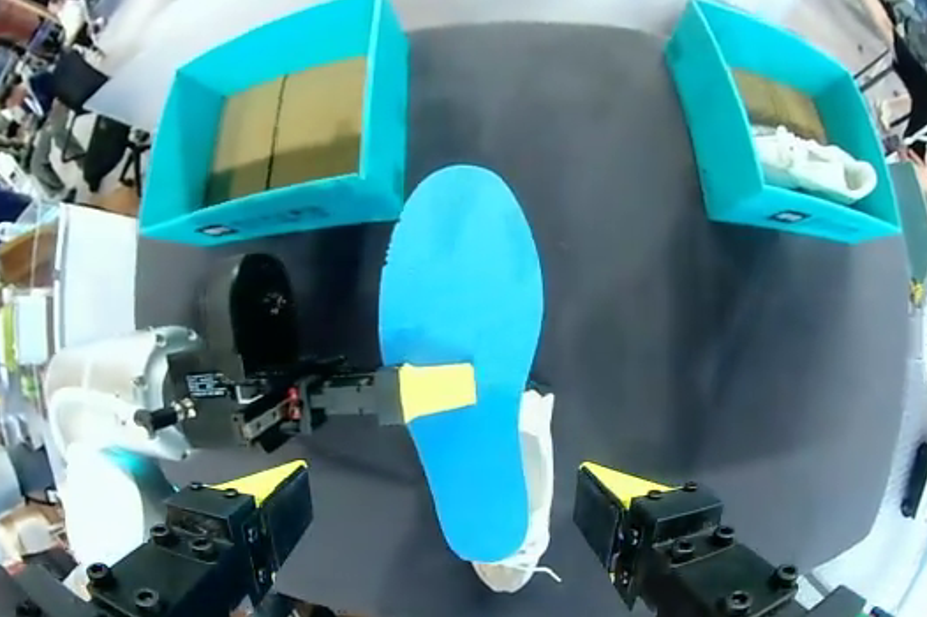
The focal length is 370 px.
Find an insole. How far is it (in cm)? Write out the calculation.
Position in the image: (462, 291)
Edges: (386, 364), (531, 364)
Span in pixels = 531 − 386 = 145 px
True span ≈ 7.7 cm
Distance = focal length × true span / span in pixels = 370 × 7.7 / 145 = 19.6 cm
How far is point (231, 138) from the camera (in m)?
0.50
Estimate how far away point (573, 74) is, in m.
0.41
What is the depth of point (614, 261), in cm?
41.7
